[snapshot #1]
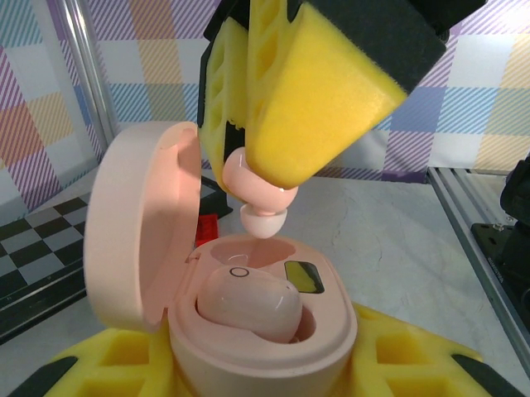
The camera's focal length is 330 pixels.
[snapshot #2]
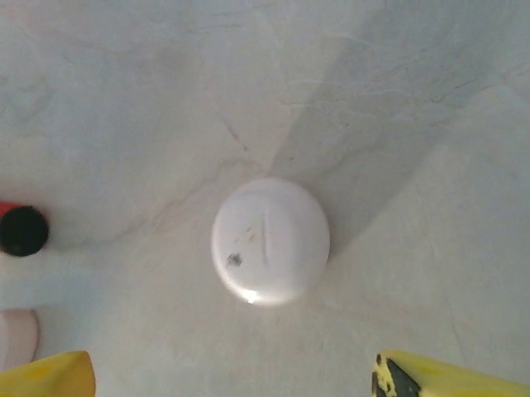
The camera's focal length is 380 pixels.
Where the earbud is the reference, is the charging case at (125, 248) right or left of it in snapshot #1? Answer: left
